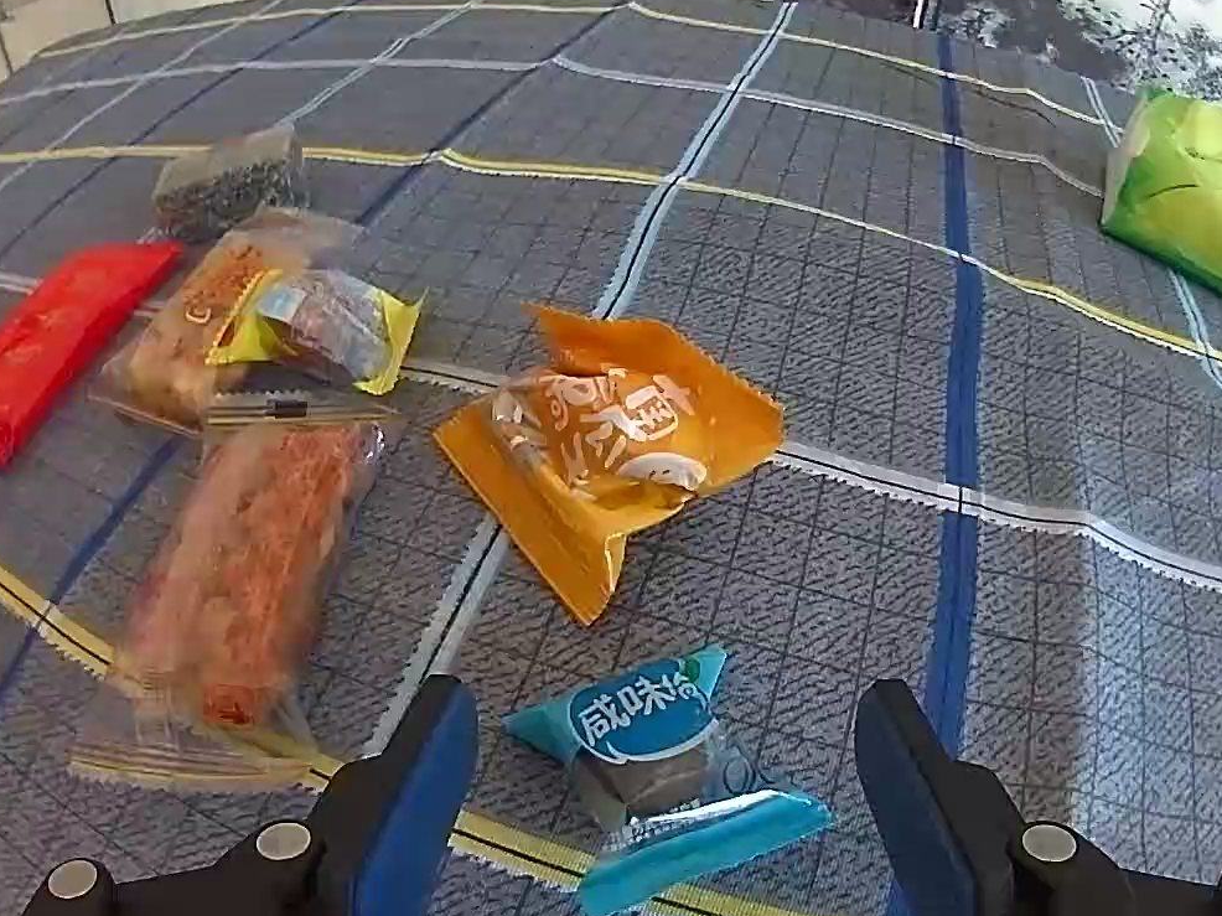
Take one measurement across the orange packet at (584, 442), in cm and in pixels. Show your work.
Real size ≈ 5.9 cm
Opposite edges: (500, 522), (690, 343)
Size in pixels = sqrt((690 - 500)^2 + (522 - 343)^2) = 261 px
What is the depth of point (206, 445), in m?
0.169
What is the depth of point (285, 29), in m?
0.417
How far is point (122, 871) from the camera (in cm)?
11.5
